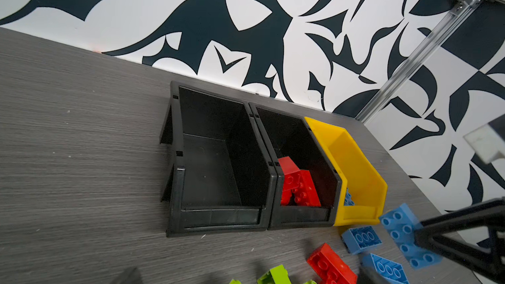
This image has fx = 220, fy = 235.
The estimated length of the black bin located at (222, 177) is 0.193 m.
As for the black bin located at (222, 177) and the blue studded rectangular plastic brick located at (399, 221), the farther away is the black bin.
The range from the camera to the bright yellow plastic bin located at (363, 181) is 0.417 m.
